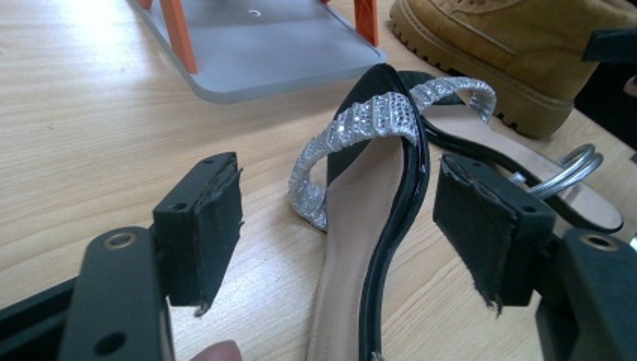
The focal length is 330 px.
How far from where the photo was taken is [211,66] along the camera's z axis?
29.2 centimetres

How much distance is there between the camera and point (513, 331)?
8.65 inches

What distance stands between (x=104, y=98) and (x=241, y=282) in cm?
17.9

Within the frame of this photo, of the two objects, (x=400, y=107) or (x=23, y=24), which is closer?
(x=400, y=107)

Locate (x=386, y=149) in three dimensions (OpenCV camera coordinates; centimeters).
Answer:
(3.8, -1.7, 18.0)

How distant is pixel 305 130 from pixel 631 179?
429mm

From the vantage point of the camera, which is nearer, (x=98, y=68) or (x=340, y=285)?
(x=340, y=285)

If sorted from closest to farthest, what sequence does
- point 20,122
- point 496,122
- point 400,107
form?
point 400,107
point 20,122
point 496,122

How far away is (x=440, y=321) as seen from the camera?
210mm

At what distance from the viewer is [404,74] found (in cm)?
36.6

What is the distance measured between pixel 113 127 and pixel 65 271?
10.9 cm

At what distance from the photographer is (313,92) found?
0.33 m

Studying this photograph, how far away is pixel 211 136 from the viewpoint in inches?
10.03

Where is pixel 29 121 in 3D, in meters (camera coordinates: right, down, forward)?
(-0.194, -0.040, 0.217)

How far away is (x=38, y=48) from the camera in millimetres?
260

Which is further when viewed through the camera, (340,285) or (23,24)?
(23,24)

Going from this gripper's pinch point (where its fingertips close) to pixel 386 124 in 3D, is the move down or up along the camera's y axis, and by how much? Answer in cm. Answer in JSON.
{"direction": "up", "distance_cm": 2.4}

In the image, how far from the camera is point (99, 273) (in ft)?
0.20

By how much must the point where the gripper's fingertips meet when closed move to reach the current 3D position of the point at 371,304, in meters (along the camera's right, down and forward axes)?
(0.018, 0.058, 0.031)

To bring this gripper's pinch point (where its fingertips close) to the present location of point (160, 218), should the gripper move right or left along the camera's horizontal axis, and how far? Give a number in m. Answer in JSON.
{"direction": "left", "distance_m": 0.039}

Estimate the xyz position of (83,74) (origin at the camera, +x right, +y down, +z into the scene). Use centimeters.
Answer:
(-18.6, -8.4, 25.6)

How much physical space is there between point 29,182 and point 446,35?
0.44 meters

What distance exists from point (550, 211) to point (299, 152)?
212mm

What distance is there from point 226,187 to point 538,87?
1.322ft

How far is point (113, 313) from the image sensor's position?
0.05 metres

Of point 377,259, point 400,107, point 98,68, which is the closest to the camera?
point 377,259

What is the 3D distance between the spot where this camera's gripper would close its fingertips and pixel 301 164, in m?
0.09
